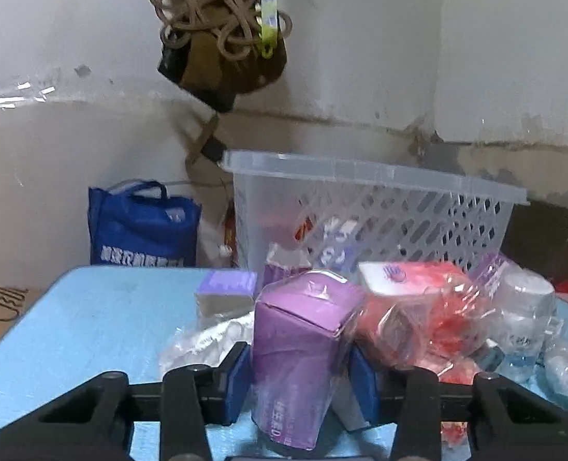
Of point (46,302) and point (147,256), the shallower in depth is point (46,302).
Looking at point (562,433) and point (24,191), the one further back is point (24,191).
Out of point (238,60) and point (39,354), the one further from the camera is point (238,60).
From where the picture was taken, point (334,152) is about 118.9 cm away.
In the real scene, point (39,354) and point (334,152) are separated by 107.7 cm, point to point.
